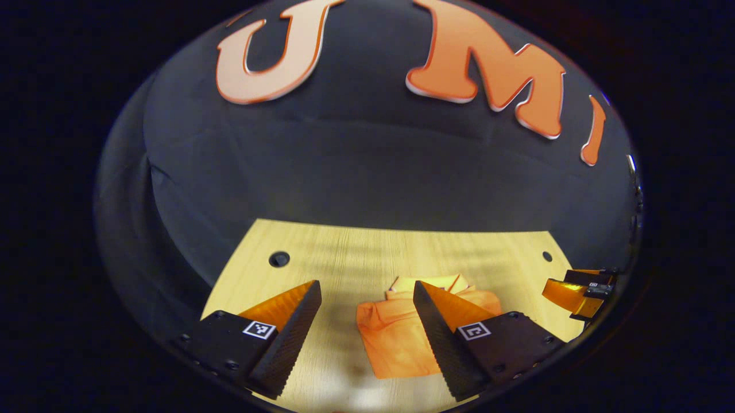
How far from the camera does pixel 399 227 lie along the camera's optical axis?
0.483m

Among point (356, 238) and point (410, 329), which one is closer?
point (410, 329)

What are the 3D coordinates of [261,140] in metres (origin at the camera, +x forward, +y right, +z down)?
(0.281, -0.199, -0.151)

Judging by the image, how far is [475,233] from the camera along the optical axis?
19.57 inches

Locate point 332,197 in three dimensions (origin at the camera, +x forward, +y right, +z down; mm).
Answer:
(399, -78, -36)

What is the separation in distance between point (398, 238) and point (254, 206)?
0.392 meters

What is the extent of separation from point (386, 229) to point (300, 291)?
387 millimetres

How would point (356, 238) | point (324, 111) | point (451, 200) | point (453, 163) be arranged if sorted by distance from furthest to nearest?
1. point (356, 238)
2. point (451, 200)
3. point (453, 163)
4. point (324, 111)

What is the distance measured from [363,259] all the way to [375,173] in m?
0.235

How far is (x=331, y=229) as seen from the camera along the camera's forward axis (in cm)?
50.9

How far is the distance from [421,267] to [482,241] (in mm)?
230

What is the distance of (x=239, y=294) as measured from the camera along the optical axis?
312 mm

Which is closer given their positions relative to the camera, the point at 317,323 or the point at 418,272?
the point at 317,323

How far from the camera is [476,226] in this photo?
0.462m

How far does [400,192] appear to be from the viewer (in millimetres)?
379

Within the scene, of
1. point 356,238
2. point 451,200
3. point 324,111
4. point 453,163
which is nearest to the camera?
point 324,111

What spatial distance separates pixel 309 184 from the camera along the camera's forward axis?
365mm

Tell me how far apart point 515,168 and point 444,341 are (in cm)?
39.1

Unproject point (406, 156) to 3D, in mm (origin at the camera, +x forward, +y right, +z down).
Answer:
(300, 67, -109)

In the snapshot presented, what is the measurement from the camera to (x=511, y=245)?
0.446 m

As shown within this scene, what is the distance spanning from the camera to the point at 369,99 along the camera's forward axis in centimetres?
22.0

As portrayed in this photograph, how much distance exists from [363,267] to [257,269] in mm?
272

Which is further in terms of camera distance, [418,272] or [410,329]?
[418,272]
